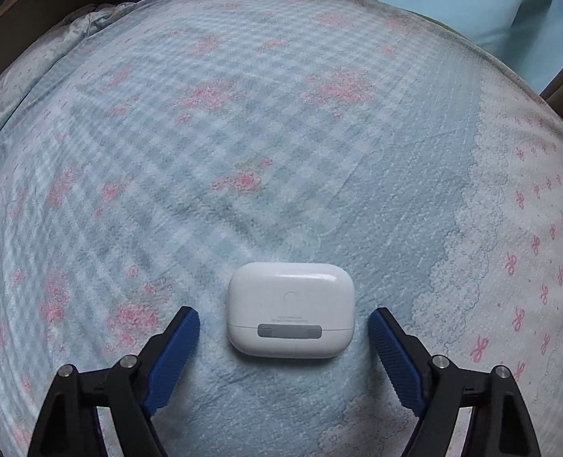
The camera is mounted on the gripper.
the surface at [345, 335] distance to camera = 9.5 cm
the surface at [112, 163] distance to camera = 15.6 cm
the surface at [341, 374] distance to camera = 10.0 cm
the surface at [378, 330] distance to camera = 9.5 cm
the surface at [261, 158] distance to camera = 14.3 cm
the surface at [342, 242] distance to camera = 12.3 cm
